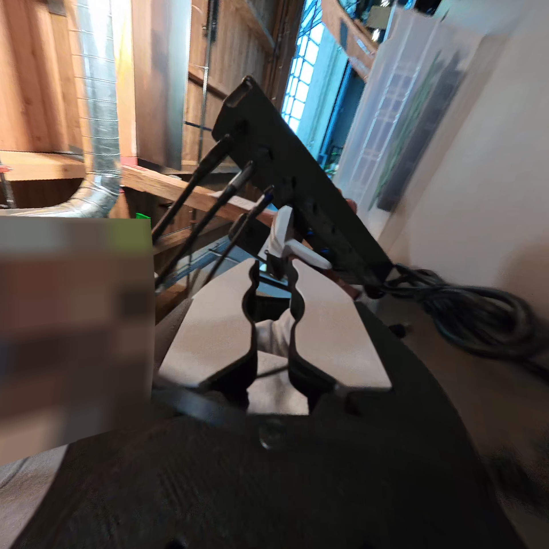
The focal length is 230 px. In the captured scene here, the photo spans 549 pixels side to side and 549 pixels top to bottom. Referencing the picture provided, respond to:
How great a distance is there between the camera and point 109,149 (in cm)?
185.5

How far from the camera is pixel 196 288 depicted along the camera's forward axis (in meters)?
4.975

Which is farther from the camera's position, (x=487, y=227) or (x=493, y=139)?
(x=493, y=139)

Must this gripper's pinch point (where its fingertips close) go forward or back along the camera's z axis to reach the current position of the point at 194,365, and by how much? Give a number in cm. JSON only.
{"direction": "back", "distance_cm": 7.7}

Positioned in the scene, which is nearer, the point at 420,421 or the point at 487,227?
the point at 420,421

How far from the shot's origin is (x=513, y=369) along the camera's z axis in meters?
0.091

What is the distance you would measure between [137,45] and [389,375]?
3012 millimetres

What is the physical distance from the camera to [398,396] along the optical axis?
6.2cm

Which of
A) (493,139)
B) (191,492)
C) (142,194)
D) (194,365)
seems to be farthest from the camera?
(142,194)

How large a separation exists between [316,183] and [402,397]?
0.437 ft

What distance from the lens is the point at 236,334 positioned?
7.9 cm

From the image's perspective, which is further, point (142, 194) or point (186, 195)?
point (142, 194)

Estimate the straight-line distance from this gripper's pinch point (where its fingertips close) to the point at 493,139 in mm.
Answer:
178

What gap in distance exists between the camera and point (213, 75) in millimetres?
3823

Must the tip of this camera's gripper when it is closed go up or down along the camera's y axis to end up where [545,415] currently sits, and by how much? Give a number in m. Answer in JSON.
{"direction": "down", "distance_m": 0.053}

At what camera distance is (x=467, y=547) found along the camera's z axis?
37 millimetres

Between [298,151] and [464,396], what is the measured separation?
0.525 ft

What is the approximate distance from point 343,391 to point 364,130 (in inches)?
13.95

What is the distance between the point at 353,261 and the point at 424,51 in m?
0.279

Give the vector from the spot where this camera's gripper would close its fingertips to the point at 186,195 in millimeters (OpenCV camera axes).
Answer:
(-60, -47, 12)

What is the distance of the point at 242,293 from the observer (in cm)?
9.9

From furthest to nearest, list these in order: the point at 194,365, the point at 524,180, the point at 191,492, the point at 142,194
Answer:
the point at 142,194, the point at 524,180, the point at 194,365, the point at 191,492

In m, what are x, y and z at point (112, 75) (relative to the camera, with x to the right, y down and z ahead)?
(-1.169, -1.438, 1.665)

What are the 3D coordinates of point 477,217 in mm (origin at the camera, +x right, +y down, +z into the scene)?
(130, -36, 147)

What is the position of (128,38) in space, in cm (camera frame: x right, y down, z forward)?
(-121.6, -196.6, 191.8)

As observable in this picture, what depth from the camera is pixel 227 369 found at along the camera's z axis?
6.8cm
